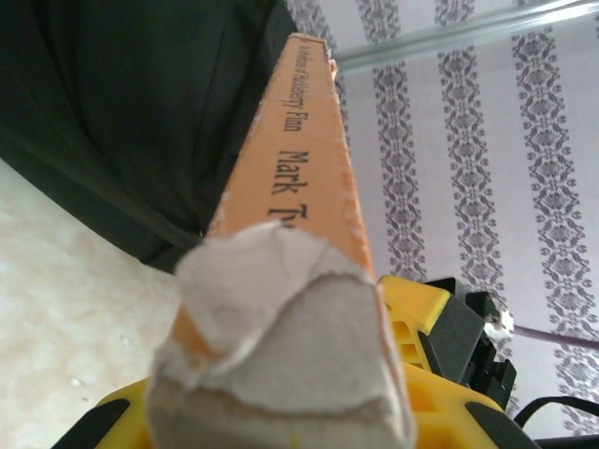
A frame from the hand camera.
Query: How far apart are the spot at (110, 357) and the spot at (434, 274) in real space, point to point? I need it in inches.
Result: Around 23.7 inches
Query: Verify: the spot at (434, 274) has smaller depth from the camera than the spot at (479, 314). Return a boolean.
Result: False
Query: Report the depth value at the spot at (258, 138). I need it in inches.
Result: Around 3.4 inches
Query: From this vantage point, how far off is the spot at (13, 161)? I need it in inches.
Result: Around 8.8 inches
Query: Calculate the distance from the spot at (117, 198) to the spot at (13, 161). I need it in inches.
Result: Around 2.7 inches
Query: From where this photo was taken, how far away is the spot at (117, 198)? I need it in inches.
Result: Around 9.0 inches
